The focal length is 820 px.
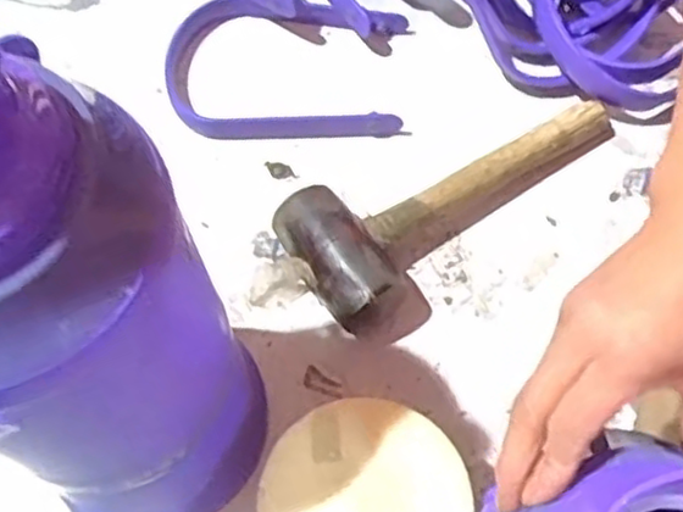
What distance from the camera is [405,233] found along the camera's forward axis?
622mm

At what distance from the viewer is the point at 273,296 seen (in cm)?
62.6

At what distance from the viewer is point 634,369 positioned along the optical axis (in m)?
0.340

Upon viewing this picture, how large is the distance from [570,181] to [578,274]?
85 millimetres

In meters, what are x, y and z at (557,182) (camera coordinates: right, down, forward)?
(0.176, -0.060, 0.668)

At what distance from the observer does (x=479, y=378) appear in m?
0.595

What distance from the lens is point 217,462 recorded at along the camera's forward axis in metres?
0.506

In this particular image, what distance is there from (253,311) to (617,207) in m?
0.300

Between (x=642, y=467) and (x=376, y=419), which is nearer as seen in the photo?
(x=642, y=467)

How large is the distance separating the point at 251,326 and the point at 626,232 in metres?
0.302

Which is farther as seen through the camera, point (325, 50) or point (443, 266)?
point (325, 50)

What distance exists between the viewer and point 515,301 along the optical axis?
0.624 metres

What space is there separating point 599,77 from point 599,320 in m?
0.401

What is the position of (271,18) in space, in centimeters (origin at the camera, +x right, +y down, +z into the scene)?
(-6.5, -22.0, 75.5)

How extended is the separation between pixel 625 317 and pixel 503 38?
1.429 ft

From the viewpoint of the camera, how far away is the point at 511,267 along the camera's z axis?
0.637 m

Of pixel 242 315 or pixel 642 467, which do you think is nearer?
pixel 642 467

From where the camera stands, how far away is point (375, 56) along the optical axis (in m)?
0.753

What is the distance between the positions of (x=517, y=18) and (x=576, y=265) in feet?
0.895

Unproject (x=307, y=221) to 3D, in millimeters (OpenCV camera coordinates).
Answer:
(-24, -25, 591)

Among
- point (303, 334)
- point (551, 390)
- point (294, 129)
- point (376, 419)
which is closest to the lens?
point (551, 390)

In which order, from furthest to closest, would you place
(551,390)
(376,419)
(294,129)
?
(294,129), (376,419), (551,390)

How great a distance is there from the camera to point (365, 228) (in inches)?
23.71
